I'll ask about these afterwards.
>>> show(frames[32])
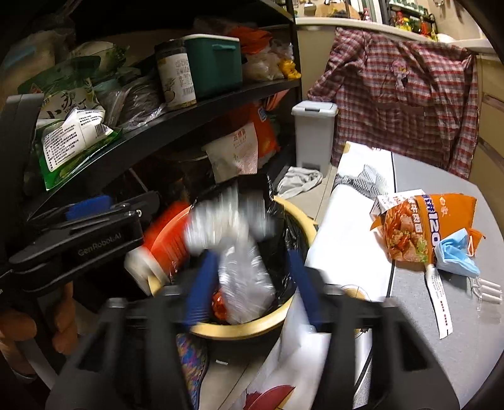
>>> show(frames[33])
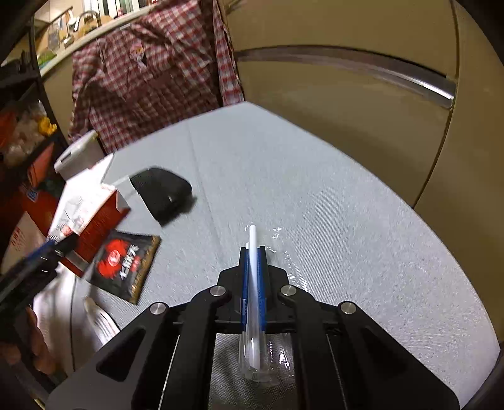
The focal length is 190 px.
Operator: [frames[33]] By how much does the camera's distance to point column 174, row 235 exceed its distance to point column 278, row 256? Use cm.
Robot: roughly 3.0 cm
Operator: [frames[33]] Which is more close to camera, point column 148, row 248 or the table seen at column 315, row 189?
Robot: point column 148, row 248
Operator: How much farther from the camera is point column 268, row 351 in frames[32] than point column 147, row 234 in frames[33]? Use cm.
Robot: 19.1 cm
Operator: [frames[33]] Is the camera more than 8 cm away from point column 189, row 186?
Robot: yep
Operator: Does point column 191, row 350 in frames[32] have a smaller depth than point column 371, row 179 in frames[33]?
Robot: nope
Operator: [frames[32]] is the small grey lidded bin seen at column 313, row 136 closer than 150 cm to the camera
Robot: yep
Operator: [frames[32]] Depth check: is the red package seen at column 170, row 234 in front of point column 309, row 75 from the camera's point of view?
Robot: yep
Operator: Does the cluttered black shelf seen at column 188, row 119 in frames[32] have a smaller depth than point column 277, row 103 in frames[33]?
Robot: yep
